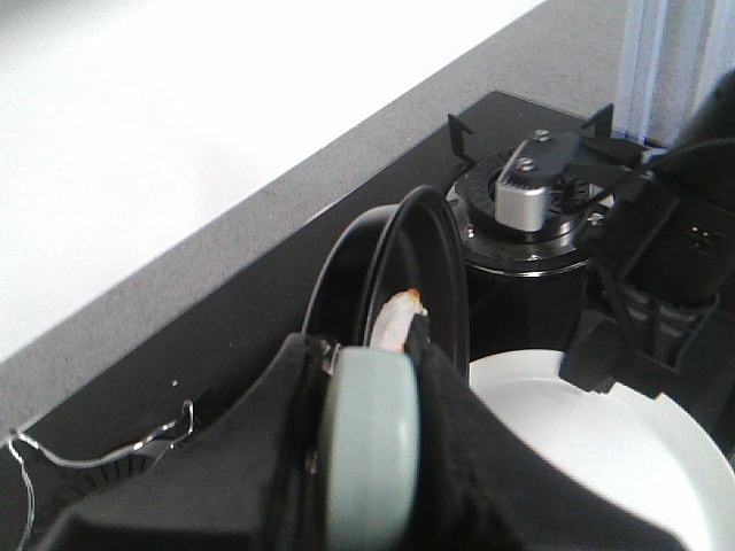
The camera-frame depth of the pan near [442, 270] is 25.5 centimeters.
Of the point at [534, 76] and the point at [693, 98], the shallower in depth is the point at [693, 98].
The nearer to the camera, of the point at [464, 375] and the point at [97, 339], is the point at [464, 375].
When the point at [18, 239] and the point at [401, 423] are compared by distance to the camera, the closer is the point at [401, 423].
